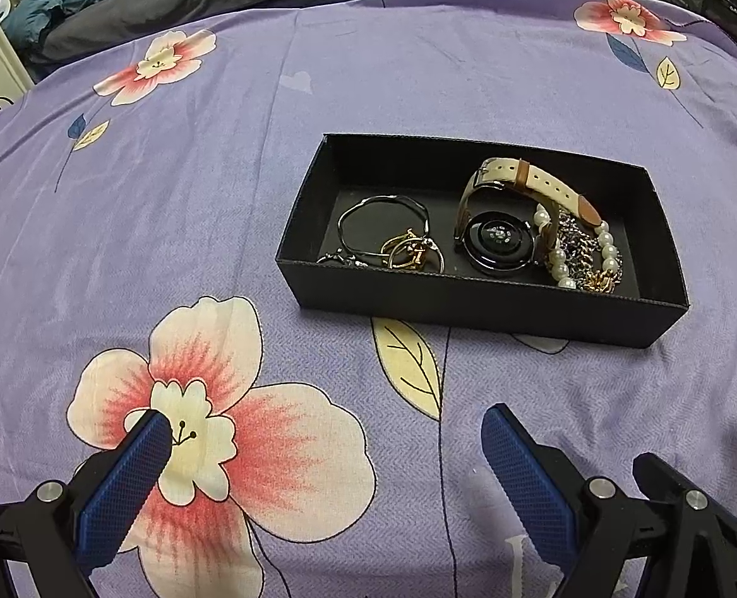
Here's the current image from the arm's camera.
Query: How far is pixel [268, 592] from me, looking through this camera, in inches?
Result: 5.0 in
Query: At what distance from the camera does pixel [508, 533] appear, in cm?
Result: 13.7 cm
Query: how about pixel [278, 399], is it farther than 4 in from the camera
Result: yep
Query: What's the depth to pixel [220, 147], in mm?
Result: 272 mm
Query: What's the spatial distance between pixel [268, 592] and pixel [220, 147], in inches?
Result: 11.6 in
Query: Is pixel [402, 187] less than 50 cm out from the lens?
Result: yep
